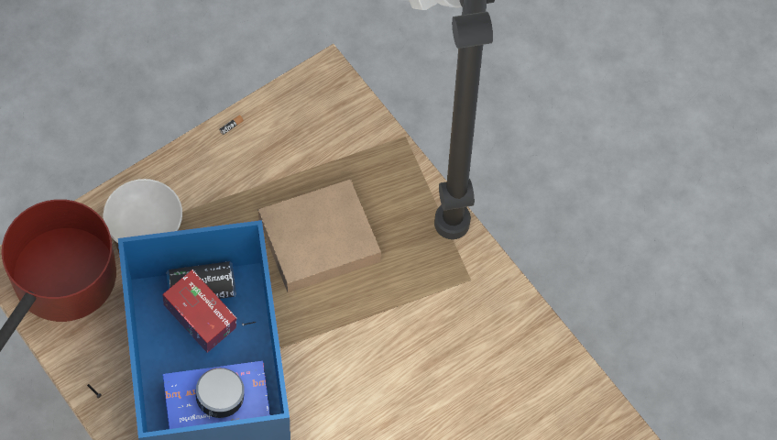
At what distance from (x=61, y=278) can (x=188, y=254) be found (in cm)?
25.4

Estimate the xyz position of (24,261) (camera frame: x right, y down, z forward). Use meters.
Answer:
(-0.685, 0.078, 3.434)

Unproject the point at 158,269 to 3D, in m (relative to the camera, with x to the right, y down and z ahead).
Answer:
(-0.429, 0.091, 3.403)

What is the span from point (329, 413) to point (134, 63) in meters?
1.352

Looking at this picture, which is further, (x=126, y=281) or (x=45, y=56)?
(x=45, y=56)

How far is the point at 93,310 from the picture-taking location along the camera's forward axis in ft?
11.126

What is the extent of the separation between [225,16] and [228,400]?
4.819 feet

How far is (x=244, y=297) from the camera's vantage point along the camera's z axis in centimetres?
341.9

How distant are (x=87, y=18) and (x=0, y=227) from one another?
58.2cm

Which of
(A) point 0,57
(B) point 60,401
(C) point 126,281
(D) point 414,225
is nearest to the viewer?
(C) point 126,281

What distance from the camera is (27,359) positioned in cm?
402.1

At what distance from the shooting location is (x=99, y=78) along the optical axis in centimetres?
433.5

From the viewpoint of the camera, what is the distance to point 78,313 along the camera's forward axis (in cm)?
337.1

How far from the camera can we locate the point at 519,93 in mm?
4358

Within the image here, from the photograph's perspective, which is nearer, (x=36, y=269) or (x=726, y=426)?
(x=36, y=269)

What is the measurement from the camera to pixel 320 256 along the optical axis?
3.414 metres

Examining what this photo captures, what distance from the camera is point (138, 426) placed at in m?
3.126

